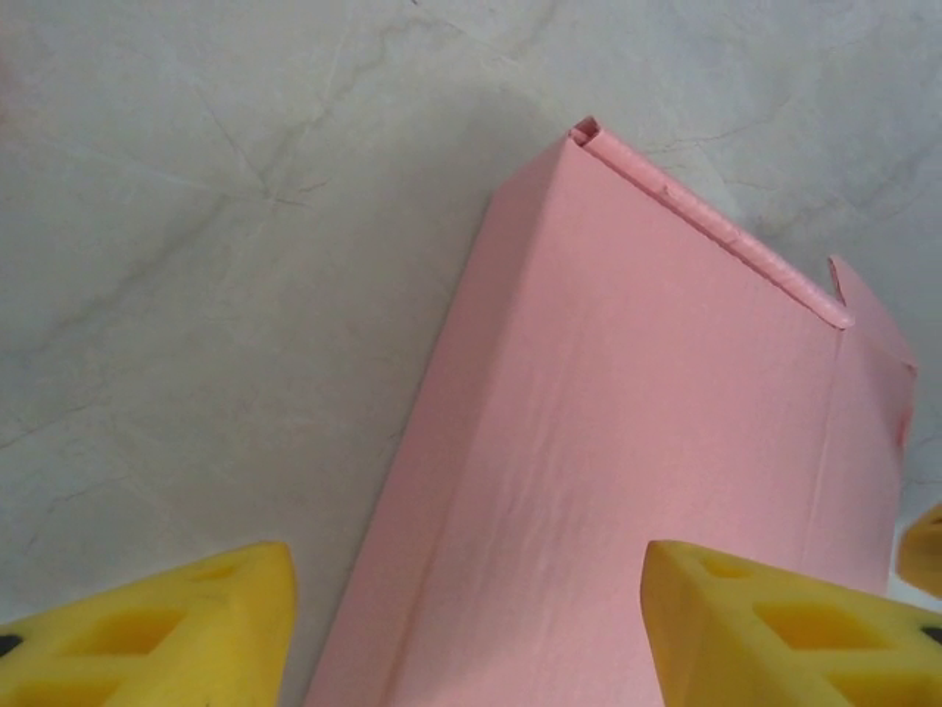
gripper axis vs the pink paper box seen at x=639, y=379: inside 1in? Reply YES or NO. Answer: NO
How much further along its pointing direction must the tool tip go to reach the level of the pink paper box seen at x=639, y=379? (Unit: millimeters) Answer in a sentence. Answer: The forward offset of the pink paper box seen at x=639, y=379 from the gripper's fingertips along the gripper's pointing direction is 43mm.
